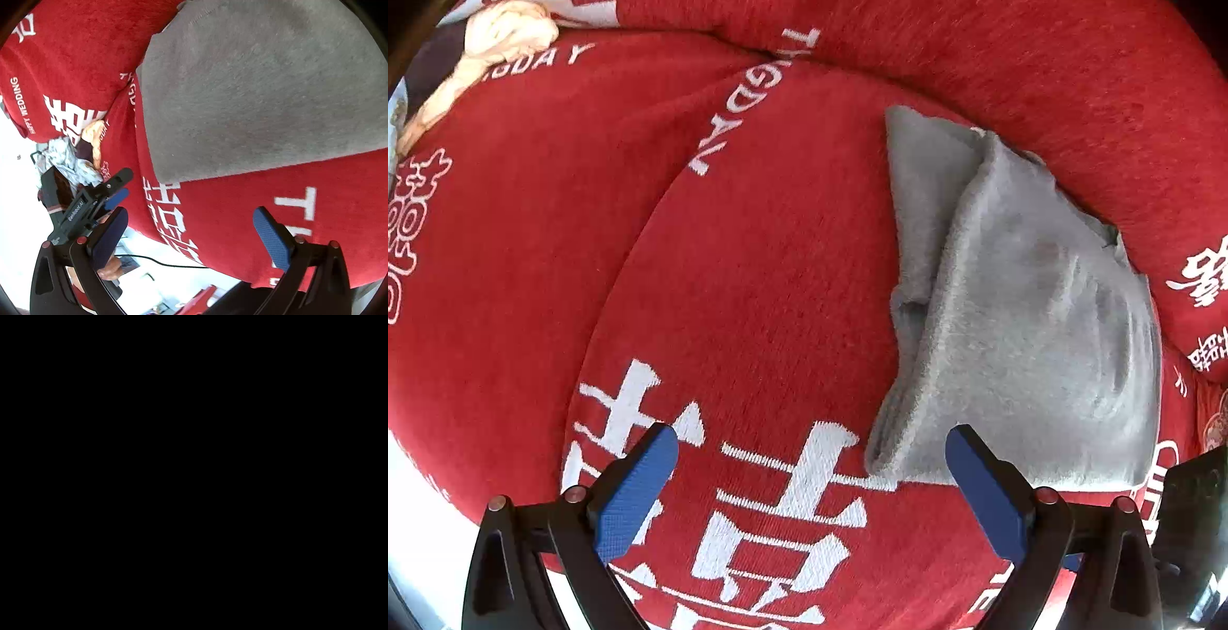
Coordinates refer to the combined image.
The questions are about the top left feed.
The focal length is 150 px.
Operator: Tell me which of the surface at 280,104 and the surface at 114,72 sits nearer to the lens.
Robot: the surface at 280,104
Operator: Order the surface at 226,182 and the grey garment at pixel 262,87 by distance to the camera: which is closest?
Robot: the grey garment at pixel 262,87
Operator: how far apart the grey garment at pixel 262,87 and the surface at 173,111
Robot: around 12.8 cm
Operator: Which one is more distant from the lens: the surface at 173,111 or the surface at 307,140?
Robot: the surface at 173,111
Operator: which one is more distant the surface at 240,80 or the surface at 164,106
Robot: the surface at 164,106
Operator: Give me the direct distance from the surface at 307,140 to the surface at 240,80.
Robot: around 8.6 cm
